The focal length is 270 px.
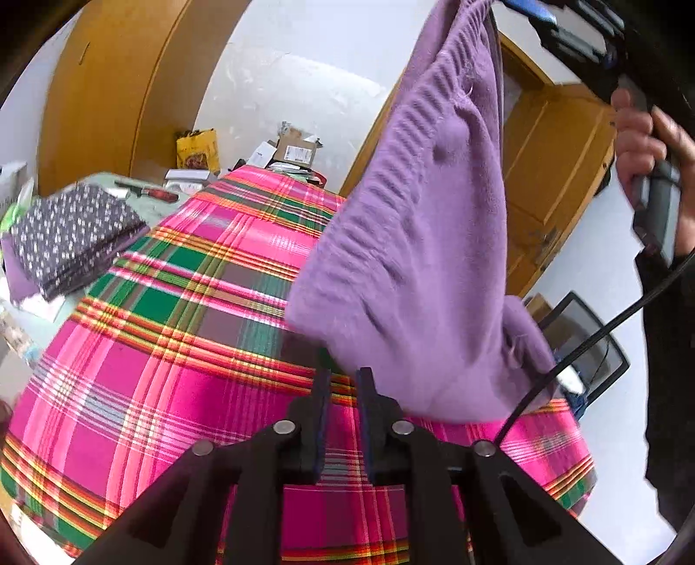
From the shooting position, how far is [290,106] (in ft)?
3.56

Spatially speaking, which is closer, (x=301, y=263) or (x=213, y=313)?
(x=213, y=313)

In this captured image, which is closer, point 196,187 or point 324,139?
point 196,187

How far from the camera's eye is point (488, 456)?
0.06 m

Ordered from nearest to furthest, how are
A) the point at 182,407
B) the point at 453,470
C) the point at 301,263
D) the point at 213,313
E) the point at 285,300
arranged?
the point at 453,470, the point at 182,407, the point at 213,313, the point at 285,300, the point at 301,263

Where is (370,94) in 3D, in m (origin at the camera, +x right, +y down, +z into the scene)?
(0.133, -1.100, 1.071)

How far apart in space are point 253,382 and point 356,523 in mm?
127

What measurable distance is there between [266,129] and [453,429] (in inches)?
58.76

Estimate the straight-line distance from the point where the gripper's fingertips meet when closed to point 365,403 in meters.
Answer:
0.04

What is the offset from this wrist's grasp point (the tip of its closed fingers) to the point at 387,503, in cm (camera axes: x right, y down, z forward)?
(3.1, 10.8, 2.1)

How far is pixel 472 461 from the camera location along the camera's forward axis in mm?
62

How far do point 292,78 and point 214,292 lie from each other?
1.38 meters

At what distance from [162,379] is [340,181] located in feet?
4.71

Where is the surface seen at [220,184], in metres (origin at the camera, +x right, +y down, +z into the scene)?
(-0.233, -0.224, 0.422)

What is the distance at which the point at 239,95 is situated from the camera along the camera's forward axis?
3.292ft

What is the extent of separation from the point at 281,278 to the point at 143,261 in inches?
6.26

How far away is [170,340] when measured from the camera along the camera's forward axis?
6.93 inches

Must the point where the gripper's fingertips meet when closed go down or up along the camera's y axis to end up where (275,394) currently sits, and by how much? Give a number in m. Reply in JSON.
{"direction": "down", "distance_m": 0.033}

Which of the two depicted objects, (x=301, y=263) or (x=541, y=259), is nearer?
(x=301, y=263)

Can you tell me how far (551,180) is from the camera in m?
0.87

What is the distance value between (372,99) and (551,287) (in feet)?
4.37

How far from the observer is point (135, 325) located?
167 mm

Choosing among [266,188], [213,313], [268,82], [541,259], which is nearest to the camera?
[213,313]

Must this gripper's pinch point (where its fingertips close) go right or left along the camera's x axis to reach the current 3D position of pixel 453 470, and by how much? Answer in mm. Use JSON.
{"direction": "right", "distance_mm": 33}

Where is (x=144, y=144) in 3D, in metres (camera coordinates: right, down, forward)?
(-0.823, -0.662, 0.711)

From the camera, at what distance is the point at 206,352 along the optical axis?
0.19 meters

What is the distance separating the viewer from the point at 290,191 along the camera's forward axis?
21.50 inches
